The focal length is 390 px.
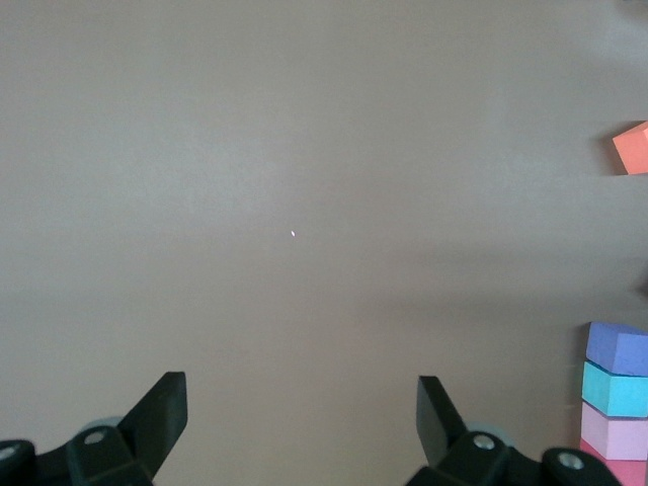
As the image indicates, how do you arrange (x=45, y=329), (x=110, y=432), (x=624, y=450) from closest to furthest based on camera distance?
(x=110, y=432), (x=624, y=450), (x=45, y=329)

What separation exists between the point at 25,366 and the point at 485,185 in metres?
0.79

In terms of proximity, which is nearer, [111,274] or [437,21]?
[437,21]

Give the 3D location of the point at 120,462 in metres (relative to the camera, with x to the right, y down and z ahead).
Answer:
(-0.051, 0.053, 0.095)

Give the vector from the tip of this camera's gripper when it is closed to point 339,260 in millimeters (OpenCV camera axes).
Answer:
(30, -41, 449)

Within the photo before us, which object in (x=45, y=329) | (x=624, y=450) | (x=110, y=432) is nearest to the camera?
(x=110, y=432)

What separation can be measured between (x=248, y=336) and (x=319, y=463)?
0.24 metres

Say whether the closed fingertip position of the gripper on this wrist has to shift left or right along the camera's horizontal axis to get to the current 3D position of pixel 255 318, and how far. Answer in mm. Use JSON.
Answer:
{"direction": "left", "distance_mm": 104}

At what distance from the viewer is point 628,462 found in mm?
573

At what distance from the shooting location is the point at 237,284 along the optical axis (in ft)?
2.03

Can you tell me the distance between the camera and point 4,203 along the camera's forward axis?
610 mm

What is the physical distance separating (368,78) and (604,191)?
40.2cm

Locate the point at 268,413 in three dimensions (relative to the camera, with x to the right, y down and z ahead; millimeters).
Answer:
(-96, 273, 641)

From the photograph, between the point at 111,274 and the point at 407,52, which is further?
the point at 111,274

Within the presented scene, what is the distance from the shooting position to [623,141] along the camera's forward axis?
0.56 m

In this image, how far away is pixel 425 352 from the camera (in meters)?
0.63

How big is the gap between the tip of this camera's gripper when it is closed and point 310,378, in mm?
493

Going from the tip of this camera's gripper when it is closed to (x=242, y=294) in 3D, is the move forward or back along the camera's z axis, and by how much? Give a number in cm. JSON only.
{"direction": "forward", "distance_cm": 45.7}

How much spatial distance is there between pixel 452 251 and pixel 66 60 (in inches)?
25.78

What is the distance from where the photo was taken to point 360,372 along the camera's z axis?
632mm

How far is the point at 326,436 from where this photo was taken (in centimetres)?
64.4

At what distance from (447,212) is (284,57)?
13.34 inches

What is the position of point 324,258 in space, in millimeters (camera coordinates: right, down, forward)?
(-4, 18, 613)

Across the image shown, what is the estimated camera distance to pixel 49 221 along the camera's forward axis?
2.008 feet

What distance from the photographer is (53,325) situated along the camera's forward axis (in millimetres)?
630

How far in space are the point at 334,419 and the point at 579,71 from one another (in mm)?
658

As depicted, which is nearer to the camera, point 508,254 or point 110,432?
point 110,432
